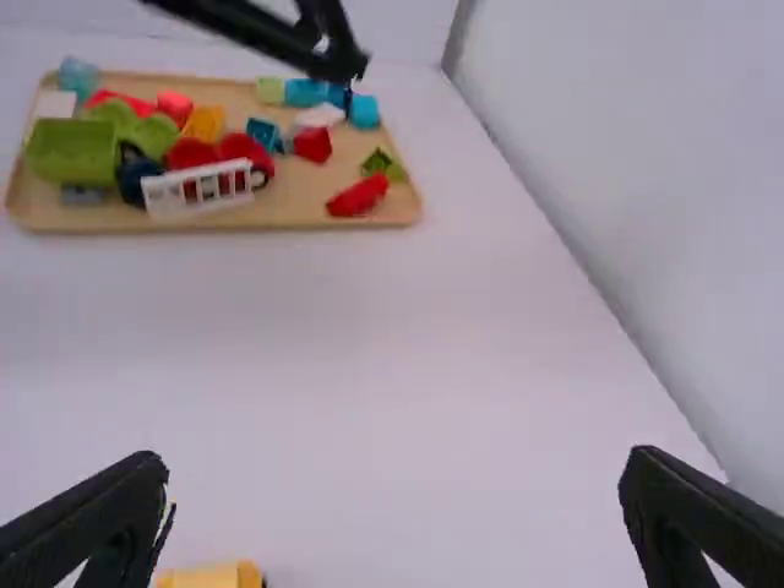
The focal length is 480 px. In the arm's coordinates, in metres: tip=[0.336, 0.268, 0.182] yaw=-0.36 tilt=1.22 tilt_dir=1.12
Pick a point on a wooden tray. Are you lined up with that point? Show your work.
Wooden tray: pixel (289, 202)
Spot straight below the gripper: below the image
Gap right in the image ≈ -0.062 m
Gap up in the image ≈ 0.367 m
Image right, in the arm's axes = (cos(yaw), sin(yaw)) = (cos(-0.36), sin(-0.36)) = (0.936, -0.352)
Image up, in the arm's axes = (-sin(yaw), cos(yaw)) = (0.352, 0.936)
Move = gap right * image right + gap up * image up = -0.062 * (0.936, -0.352) + 0.367 * (0.352, 0.936) = (0.071, 0.365) m
Target = tip + move = (0.336, 0.268) + (0.071, 0.365) = (0.407, 0.633) m
Distance to move = sqrt(0.071^2 + 0.365^2) = 0.372 m
Lined up (within 0.02 m)? 0.372 >= 0.02, so no
